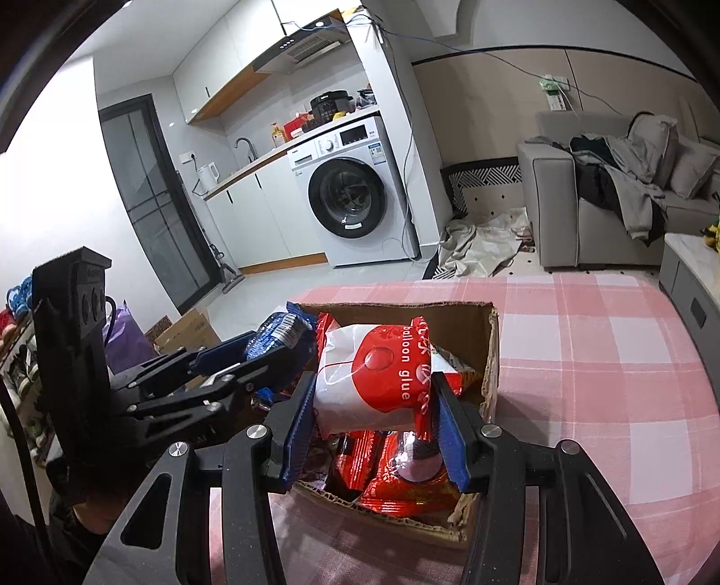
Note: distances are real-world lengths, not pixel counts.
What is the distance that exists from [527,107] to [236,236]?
269.6cm

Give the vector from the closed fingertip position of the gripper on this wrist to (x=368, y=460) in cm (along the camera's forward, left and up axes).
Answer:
(5.4, 0.4, -7.4)

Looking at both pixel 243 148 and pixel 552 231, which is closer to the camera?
pixel 552 231

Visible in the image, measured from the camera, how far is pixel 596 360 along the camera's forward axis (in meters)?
0.239

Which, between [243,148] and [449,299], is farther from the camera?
[243,148]

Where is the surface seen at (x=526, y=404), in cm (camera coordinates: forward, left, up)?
(24.0, -15.9, -9.6)

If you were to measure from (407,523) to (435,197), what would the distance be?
1757 mm

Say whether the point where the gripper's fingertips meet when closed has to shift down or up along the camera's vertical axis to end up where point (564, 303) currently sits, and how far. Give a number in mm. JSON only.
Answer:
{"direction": "up", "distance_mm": 46}

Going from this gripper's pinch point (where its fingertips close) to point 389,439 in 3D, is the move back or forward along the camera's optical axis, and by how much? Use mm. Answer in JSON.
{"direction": "forward", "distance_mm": 54}

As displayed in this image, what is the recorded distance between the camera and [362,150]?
140.6cm

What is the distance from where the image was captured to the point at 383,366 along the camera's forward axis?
0.353 feet

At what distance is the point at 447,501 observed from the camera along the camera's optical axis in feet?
0.485

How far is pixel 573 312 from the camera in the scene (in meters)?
0.311

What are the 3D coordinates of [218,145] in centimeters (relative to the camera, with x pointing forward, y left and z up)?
(222.0, 165.2, 177.5)

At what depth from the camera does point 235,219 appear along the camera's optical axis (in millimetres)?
2256

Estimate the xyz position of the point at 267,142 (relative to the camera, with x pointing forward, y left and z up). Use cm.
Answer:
(215.5, 100.0, 161.1)

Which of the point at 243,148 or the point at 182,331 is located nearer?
the point at 182,331

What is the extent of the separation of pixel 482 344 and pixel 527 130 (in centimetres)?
194.3

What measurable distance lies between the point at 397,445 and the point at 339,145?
1668 millimetres

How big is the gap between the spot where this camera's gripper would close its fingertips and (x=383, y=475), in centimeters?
8.0

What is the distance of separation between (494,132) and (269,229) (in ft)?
6.344

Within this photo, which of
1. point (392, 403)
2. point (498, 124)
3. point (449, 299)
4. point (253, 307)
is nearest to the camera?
point (392, 403)

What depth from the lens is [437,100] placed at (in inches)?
58.38

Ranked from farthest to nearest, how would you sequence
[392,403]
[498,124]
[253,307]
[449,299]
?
[253,307] → [498,124] → [449,299] → [392,403]

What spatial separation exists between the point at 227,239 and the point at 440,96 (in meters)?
2.332

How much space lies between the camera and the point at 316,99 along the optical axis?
5.023ft

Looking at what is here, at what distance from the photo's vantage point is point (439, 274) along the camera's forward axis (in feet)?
4.929
